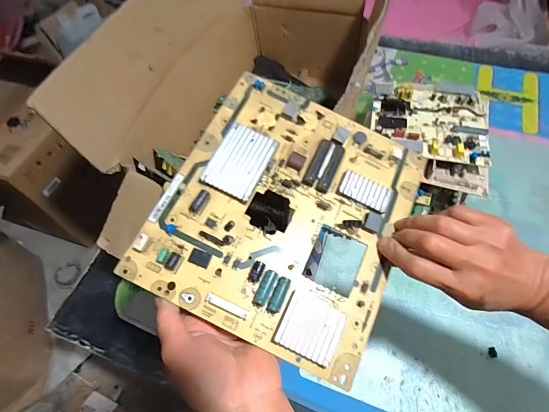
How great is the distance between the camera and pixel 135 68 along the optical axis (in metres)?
0.567

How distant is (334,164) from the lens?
12.97 inches

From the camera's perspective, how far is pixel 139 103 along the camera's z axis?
578 mm

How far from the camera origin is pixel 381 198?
324 mm

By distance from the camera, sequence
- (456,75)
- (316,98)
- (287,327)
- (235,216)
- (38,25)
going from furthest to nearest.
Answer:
(38,25) → (456,75) → (316,98) → (235,216) → (287,327)

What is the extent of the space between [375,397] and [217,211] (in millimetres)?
383

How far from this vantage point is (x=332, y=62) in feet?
2.592

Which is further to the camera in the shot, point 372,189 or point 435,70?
point 435,70

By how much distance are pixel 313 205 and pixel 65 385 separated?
0.811 m

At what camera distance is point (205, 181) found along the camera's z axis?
0.307 meters

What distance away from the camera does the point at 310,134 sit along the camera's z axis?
0.347 metres

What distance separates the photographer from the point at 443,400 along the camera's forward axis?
0.474m

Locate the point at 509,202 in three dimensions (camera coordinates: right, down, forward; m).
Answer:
(0.454, -0.006, 0.640)

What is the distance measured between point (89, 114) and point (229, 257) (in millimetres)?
342

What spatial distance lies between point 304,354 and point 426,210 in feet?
1.327

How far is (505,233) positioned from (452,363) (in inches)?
13.04

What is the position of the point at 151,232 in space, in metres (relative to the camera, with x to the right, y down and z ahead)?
(-0.109, 0.024, 0.292)

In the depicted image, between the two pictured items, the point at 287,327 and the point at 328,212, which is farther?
the point at 328,212

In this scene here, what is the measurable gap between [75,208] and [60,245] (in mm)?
270

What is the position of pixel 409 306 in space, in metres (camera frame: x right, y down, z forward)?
(0.223, 0.166, 0.550)

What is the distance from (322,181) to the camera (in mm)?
323

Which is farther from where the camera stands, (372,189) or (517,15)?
(517,15)

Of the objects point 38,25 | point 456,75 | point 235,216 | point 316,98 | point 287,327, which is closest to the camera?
point 287,327
